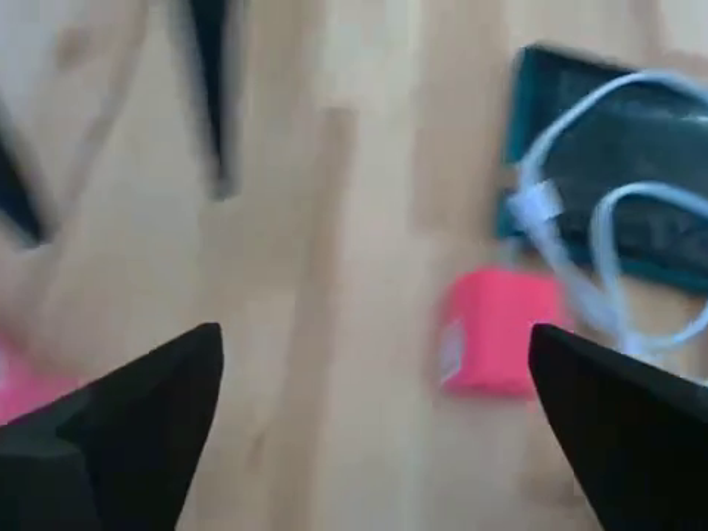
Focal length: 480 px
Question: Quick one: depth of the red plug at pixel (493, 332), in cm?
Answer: 16.2

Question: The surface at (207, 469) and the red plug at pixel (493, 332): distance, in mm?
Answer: 106

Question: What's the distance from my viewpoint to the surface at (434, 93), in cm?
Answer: 22.3

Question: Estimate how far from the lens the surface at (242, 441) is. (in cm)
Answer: 16.4

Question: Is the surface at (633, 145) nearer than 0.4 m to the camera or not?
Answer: yes

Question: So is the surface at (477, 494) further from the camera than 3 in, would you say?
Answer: yes

